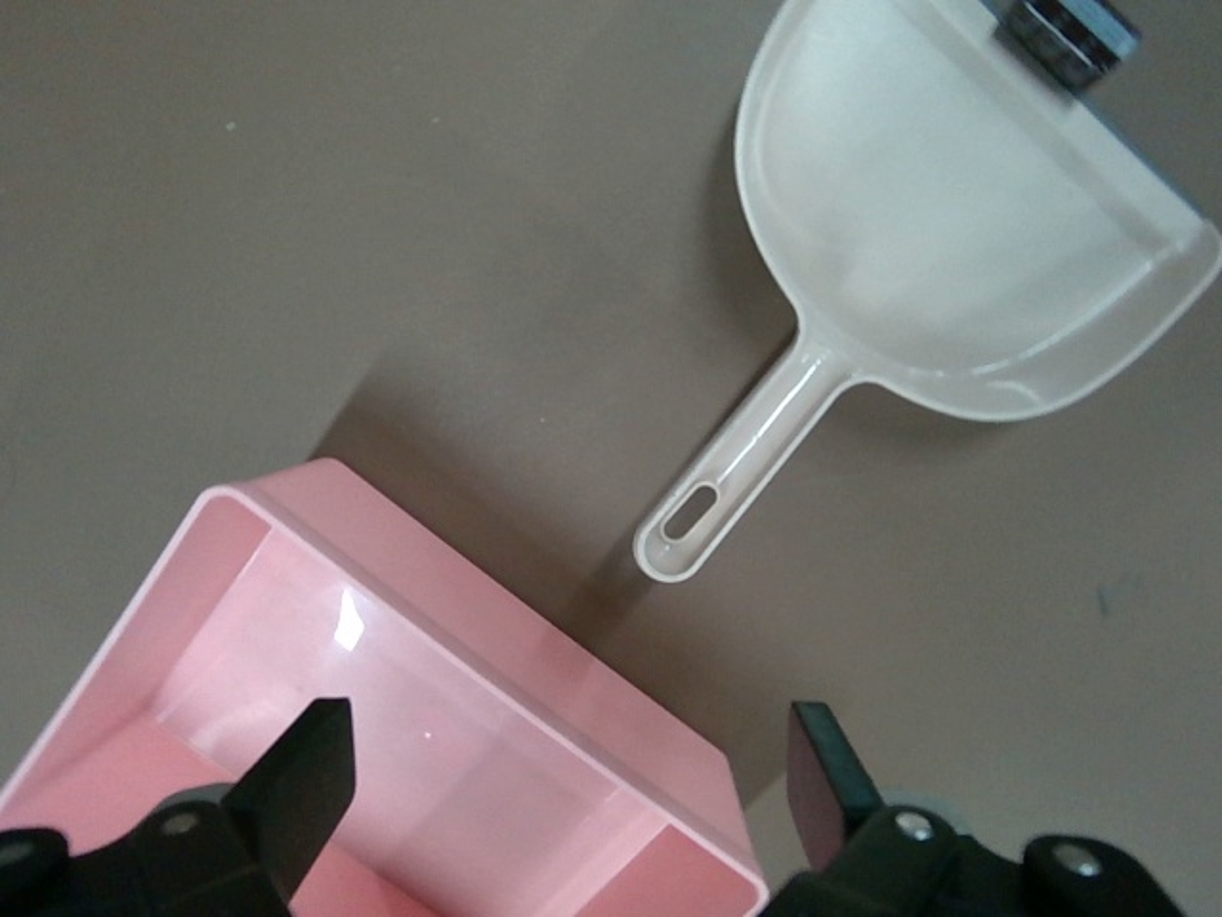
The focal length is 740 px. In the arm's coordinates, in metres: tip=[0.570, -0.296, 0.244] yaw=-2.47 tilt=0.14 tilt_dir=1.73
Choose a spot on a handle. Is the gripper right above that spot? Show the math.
Handle: at (749, 449)
Where the gripper would land: (629, 485)
Offset right in the picture ≈ 0.057 m
Offset up in the picture ≈ 0.033 m
Picture right, in the arm's axes = (cos(yaw), sin(yaw)) = (cos(-2.47), sin(-2.47)) = (-0.783, -0.622)
Picture up, in the arm's axes = (-sin(yaw), cos(yaw)) = (0.622, -0.783)
Move = offset right * picture right + offset up * picture up = 0.057 * (-0.783, -0.622) + 0.033 * (0.622, -0.783) = (-0.024, -0.061) m
Goal = tip + move = (0.570, -0.296) + (-0.024, -0.061) = (0.546, -0.357) m
Distance to move = sqrt((-0.024)^2 + (-0.061)^2) = 0.066 m
Lined up (within 0.02 m)? 0.066 >= 0.02, so no
